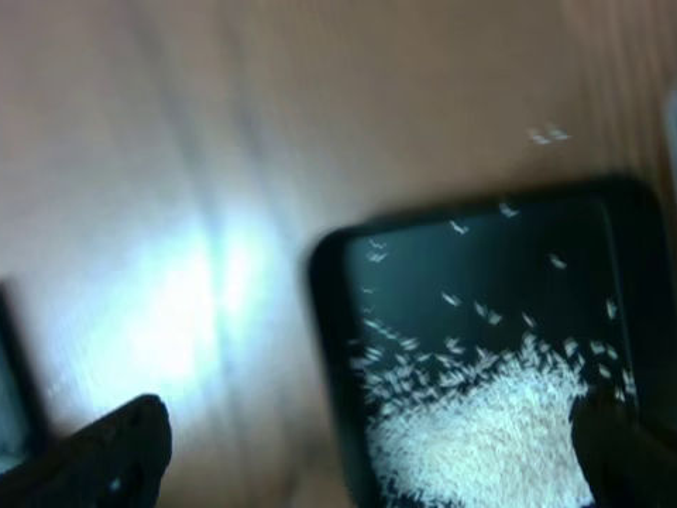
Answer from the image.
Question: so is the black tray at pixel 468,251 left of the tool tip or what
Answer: no

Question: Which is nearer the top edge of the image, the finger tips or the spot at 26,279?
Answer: the spot at 26,279

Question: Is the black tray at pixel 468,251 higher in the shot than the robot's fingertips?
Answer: yes

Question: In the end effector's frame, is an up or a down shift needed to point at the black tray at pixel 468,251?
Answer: down

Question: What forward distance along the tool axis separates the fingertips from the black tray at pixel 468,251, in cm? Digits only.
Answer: 17.6

